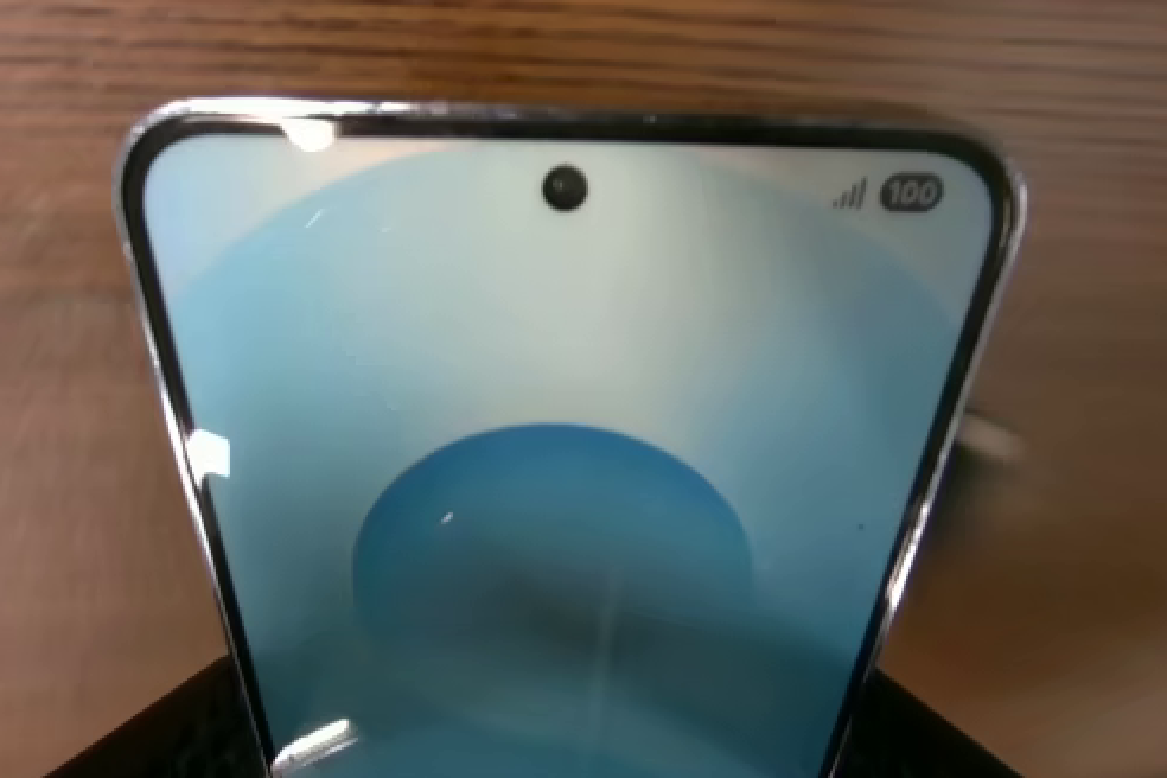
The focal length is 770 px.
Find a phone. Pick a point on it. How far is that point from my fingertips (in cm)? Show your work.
Where the fingertips would meet: pixel (542, 701), depth ≈ 9.5 cm
Phone: pixel (565, 345), depth ≈ 6.1 cm
Forward = object depth - fingertip depth = 6.1 - 9.5 = -3.4 cm
Right of the fingertips ≈ 0.2 cm
Down from the fingertips ≈ -4.0 cm
Distance = sqrt(forward^2 + right^2 + down^2) = sqrt((-3.4)^2 + 0.2^2 + (-4.0)^2) = 5.3 cm
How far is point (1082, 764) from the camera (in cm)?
21.8
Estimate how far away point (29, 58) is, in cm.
9.2
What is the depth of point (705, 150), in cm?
5.6
